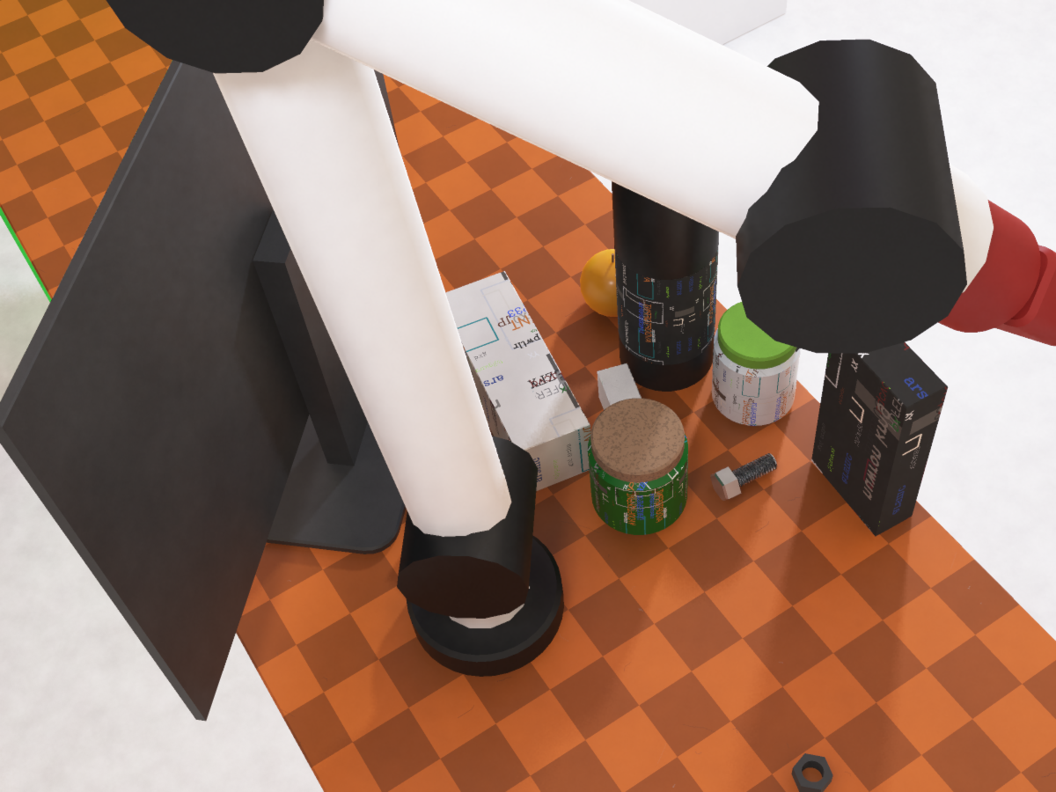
Q1. The bottle at [663, 291]: more than 23 inches from the lens or not?
A1. yes

Q2. The nut at [817, 765]: more than 30 inches from the lens or not?
A2. yes

Q3. The box at [877, 430]: more than 74 inches from the lens or not?
A3. no

Q4. The spot at pixel [29, 174]: more than 80 inches from the lens or not?
A4. no

Q5. The jar at [638, 466]: more than 80 inches from the lens or not?
A5. no

